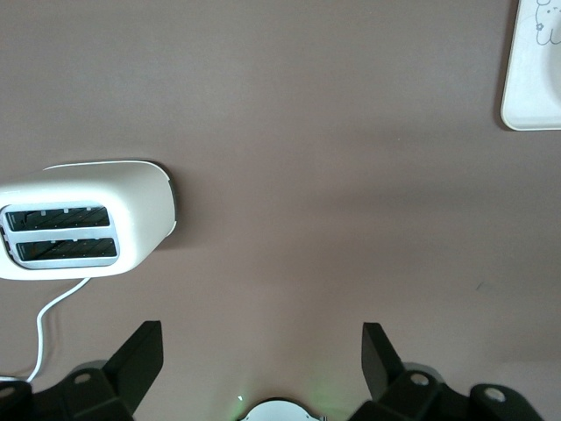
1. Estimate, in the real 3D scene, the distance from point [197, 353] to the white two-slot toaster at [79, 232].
They're about 35.5 cm apart.
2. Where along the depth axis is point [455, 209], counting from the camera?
About 57.7 cm.
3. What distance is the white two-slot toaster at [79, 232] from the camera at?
It's roughly 43.4 cm from the lens.
